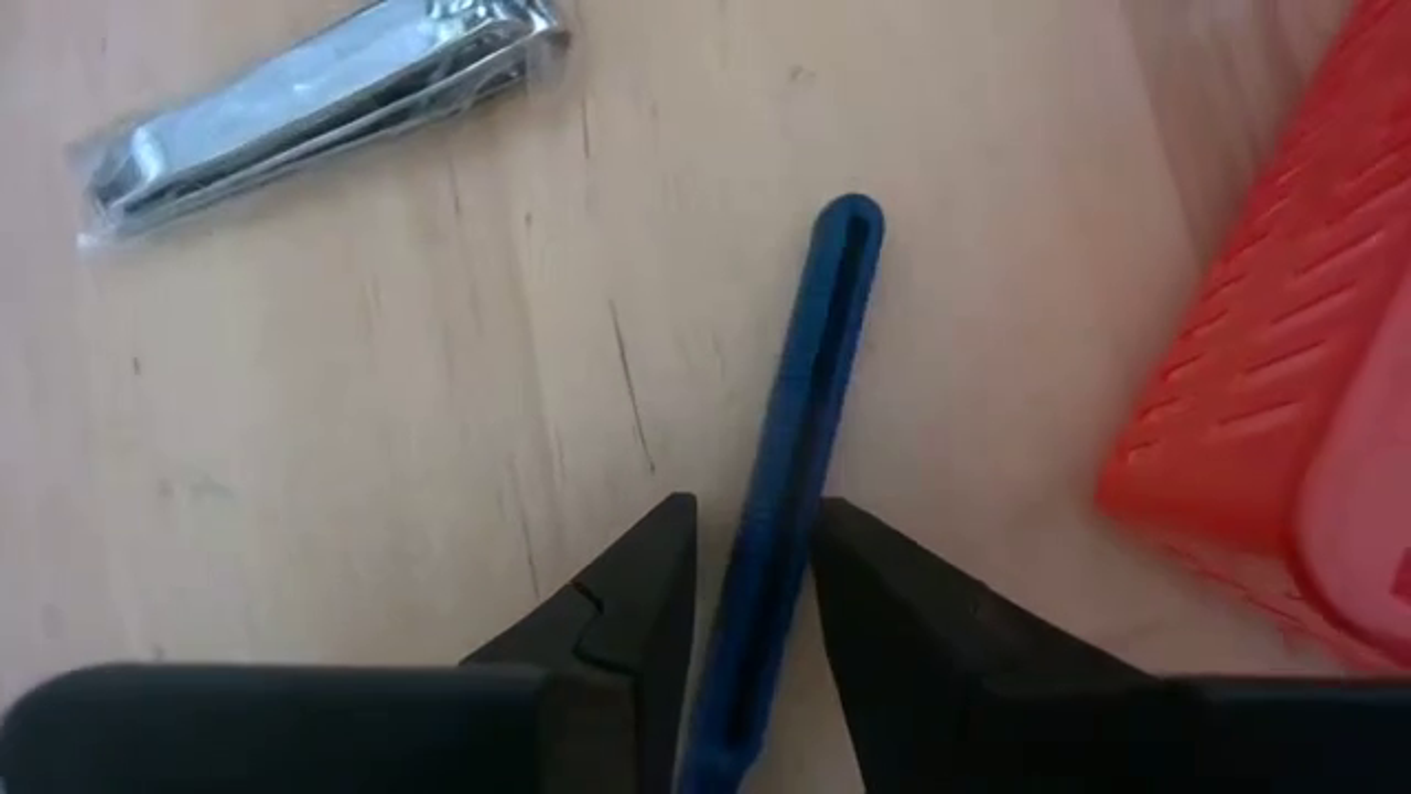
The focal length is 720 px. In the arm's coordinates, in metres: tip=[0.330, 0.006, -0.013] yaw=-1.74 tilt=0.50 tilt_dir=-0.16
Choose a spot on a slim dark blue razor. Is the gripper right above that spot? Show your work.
Slim dark blue razor: at (792, 420)
Where the gripper would land: (769, 524)
Gap right in the picture: about 0.003 m
Gap up in the picture: about 0.015 m
Picture right, in the arm's axes = (cos(yaw), sin(yaw)) = (cos(-1.74), sin(-1.74)) = (-0.168, -0.986)
Picture up, in the arm's axes = (-sin(yaw), cos(yaw)) = (0.986, -0.168)
Move = gap right * picture right + gap up * picture up = 0.003 * (-0.168, -0.986) + 0.015 * (0.986, -0.168) = (0.014, -0.005) m
New position = tip + move = (0.330, 0.006) + (0.014, -0.005) = (0.344, 0.001) m
Distance to move = sqrt(0.014^2 + (-0.005)^2) = 0.015 m
Lined up (within 0.02 m)? 0.015 < 0.02, so yes
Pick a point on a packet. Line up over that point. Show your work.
Packet: at (331, 100)
Where the gripper would land: (769, 524)
Gap right in the picture: about -0.067 m
Gap up in the picture: about 0.063 m
Picture right, in the arm's axes = (cos(yaw), sin(yaw)) = (cos(-1.74), sin(-1.74)) = (-0.168, -0.986)
Picture up, in the arm's axes = (-sin(yaw), cos(yaw)) = (0.986, -0.168)
Move = gap right * picture right + gap up * picture up = -0.067 * (-0.168, -0.986) + 0.063 * (0.986, -0.168) = (0.073, 0.055) m
New position = tip + move = (0.330, 0.006) + (0.073, 0.055) = (0.403, 0.061) m
Distance to move = sqrt(0.073^2 + 0.055^2) = 0.091 m
Lined up to begin with (within 0.02 m)? 0.091 >= 0.02, so no
